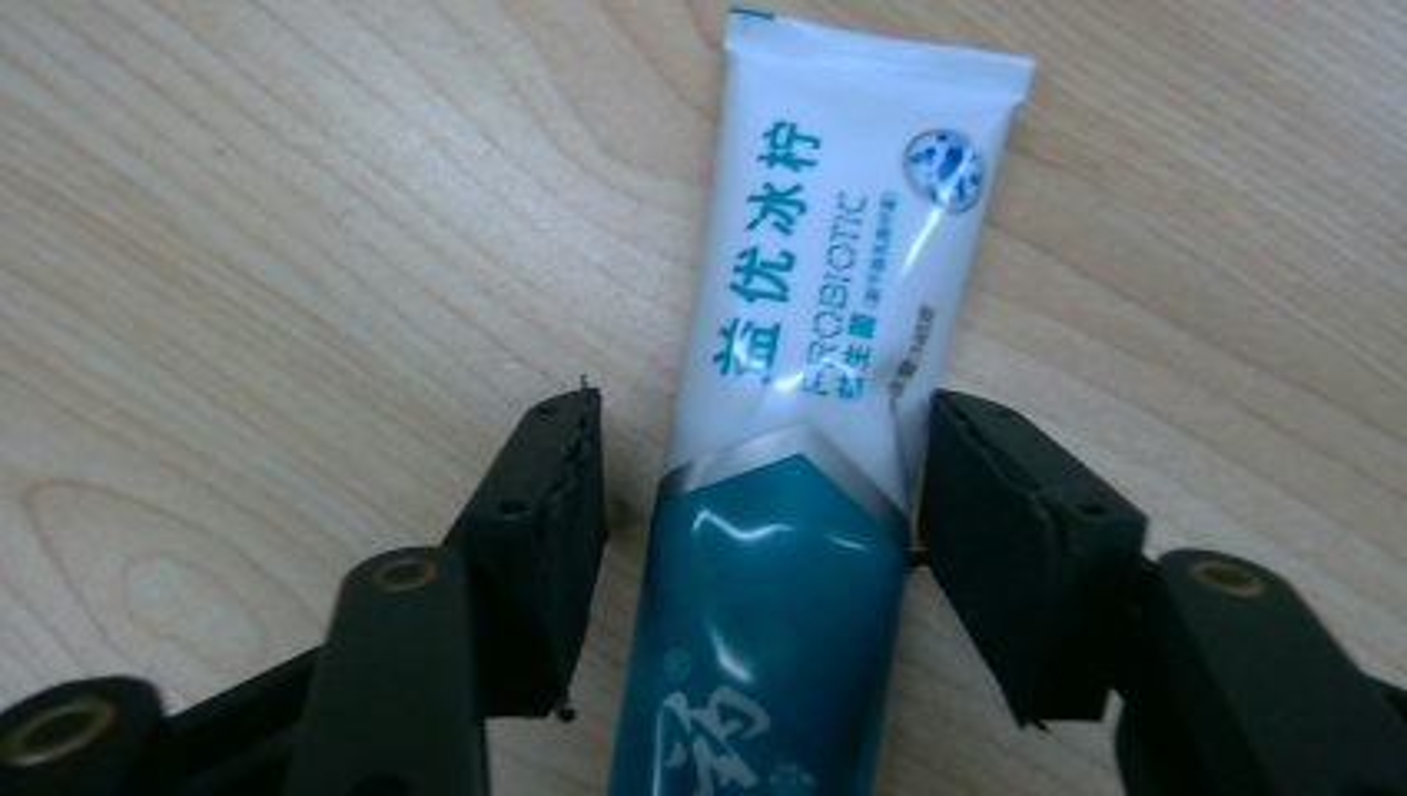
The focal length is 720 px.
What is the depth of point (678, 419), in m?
0.097
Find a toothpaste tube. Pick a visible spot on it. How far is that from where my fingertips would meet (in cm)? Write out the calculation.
Where the fingertips would meet: pixel (759, 439), depth ~ 11.2 cm
Toothpaste tube: pixel (867, 117), depth ~ 10.2 cm
Ahead = object depth - fingertip depth = 10.2 - 11.2 = -1.0 cm
Right of the fingertips ~ 1.5 cm
Down from the fingertips ~ -4.6 cm
Straight-line distance = sqrt(ahead**2 + right**2 + down**2) = sqrt((-1.0)**2 + 1.5**2 + (-4.6)**2) = 4.9 cm
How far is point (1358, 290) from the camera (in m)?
0.115
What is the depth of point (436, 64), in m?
0.117
